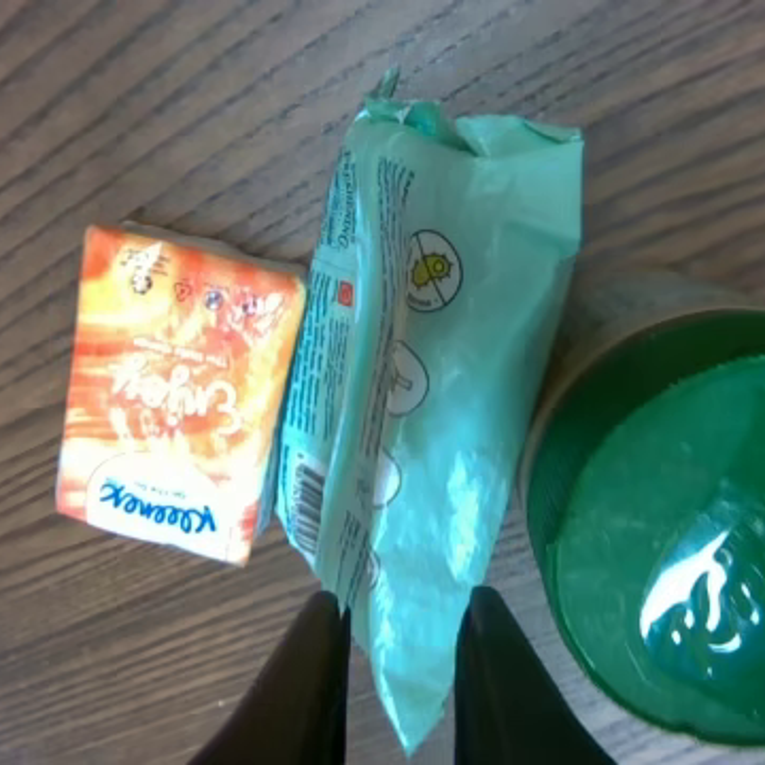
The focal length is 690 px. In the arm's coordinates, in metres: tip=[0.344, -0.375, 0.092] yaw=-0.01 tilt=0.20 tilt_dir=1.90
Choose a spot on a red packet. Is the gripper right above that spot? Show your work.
Red packet: pixel (188, 309)
Where the gripper would land: (396, 530)
Gap right in the picture ≈ -0.050 m
Gap up in the picture ≈ 0.032 m
Picture right, in the arm's axes = (cos(yaw), sin(yaw)) = (cos(-0.01), sin(-0.01)) = (1.000, -0.010)
Picture up, in the arm's axes = (-sin(yaw), cos(yaw)) = (0.010, 1.000)
Move = gap right × picture right + gap up × picture up = -0.050 × (1.000, -0.010) + 0.032 × (0.010, 1.000) = (-0.050, 0.033) m
Goal = tip + move = (0.344, -0.375) + (-0.050, 0.033) = (0.294, -0.342) m
Length of the move = √((-0.050)² + 0.033²) = 0.060 m
Lined up (within 0.02 m)? 0.060 ≥ 0.02, so no
